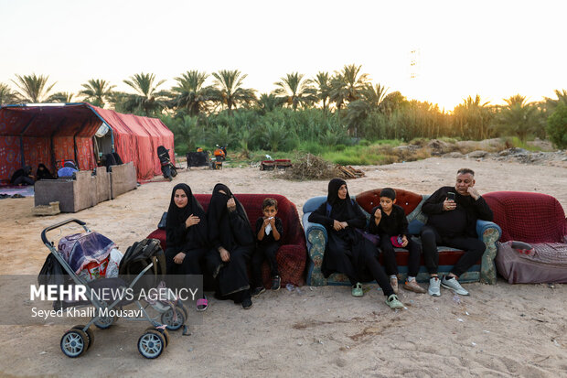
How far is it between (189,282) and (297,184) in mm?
9030

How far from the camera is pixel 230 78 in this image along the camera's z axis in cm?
3522

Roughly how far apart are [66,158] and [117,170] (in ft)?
19.3

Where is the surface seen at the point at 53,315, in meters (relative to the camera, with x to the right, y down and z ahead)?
(-2.20, 1.21, 3.61)

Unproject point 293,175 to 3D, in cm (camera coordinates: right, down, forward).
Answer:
(36, -51, 1402)

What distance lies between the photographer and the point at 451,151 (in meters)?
25.3

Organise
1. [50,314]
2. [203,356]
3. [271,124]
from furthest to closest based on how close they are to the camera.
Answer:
[271,124]
[50,314]
[203,356]

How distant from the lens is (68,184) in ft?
27.5

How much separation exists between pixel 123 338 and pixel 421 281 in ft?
10.3

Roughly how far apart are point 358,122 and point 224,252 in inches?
1305

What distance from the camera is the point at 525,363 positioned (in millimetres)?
2736

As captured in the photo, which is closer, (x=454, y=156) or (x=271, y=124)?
(x=454, y=156)

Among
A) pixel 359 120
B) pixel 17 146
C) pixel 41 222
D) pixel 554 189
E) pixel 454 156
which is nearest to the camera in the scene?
pixel 41 222

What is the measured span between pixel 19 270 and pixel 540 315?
5.94 metres

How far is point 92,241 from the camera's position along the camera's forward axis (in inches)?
133

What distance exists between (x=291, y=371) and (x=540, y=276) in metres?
3.20

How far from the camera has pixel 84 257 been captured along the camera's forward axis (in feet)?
10.2

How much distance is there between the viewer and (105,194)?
1008 centimetres

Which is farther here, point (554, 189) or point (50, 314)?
point (554, 189)

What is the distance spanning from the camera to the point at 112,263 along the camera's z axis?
3279 mm

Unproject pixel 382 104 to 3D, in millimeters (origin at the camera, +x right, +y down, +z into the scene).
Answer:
(9118, -7731, 34594)

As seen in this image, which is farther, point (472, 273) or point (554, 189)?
point (554, 189)

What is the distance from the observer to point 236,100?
120ft
